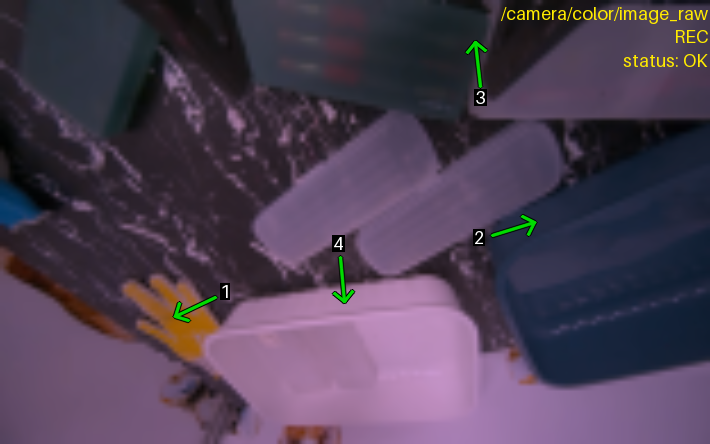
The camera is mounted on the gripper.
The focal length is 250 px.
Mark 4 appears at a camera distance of 29.6cm.
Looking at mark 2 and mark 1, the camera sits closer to mark 2.
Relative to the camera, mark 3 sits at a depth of 18.2cm.
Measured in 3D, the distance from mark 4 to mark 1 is 29.9cm.
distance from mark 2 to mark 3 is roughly 15.1cm
